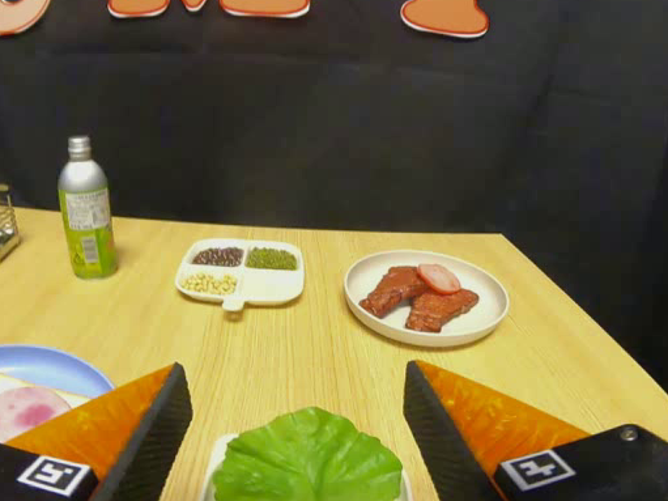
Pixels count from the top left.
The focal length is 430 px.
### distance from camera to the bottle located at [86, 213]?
45.5 centimeters or so.

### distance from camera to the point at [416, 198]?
77.4 centimeters or so.

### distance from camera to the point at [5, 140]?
71.8 centimeters or so.

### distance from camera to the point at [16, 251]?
51.8 centimeters or so.

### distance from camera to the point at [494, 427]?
10.5 centimeters or so.

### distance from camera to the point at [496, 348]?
44.4 centimeters or so.

